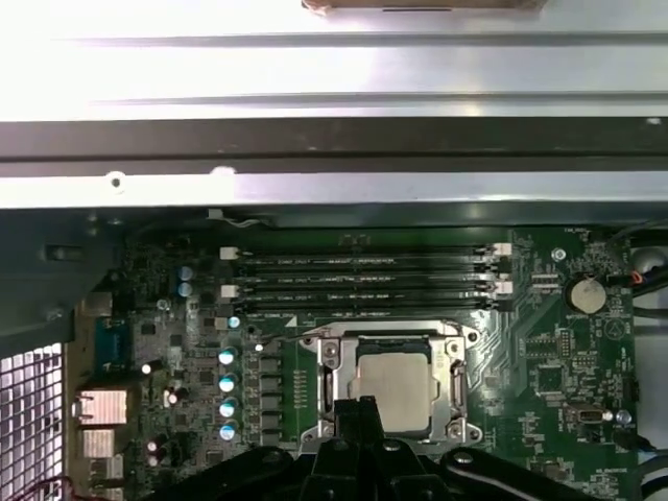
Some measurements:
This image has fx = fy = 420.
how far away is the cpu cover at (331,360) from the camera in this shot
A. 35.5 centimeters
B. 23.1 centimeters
B

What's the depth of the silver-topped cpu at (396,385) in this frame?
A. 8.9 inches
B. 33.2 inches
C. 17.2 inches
A

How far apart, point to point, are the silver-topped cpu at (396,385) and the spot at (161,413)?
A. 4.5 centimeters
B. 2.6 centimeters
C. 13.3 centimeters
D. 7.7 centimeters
C

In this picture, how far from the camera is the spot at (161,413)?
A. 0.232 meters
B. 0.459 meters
A

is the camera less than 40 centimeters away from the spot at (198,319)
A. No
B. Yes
B

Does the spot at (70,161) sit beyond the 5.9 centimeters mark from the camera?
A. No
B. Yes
B

